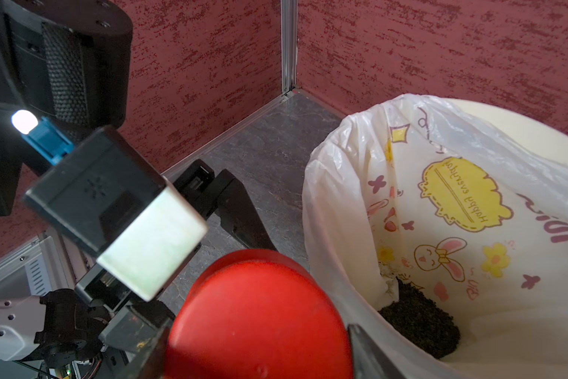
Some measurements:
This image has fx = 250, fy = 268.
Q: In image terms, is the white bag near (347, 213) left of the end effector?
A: No.
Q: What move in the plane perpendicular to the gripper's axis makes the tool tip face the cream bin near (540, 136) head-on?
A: Right 27.4 centimeters, then up 3.1 centimeters.
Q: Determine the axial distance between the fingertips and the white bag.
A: Approximately 15.6 centimeters.
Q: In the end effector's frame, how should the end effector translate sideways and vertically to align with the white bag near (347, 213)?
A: Right 9.0 centimeters, then down 3.4 centimeters.
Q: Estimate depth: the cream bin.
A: Approximately 24.2 centimeters.
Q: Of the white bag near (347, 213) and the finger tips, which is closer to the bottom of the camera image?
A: The finger tips.
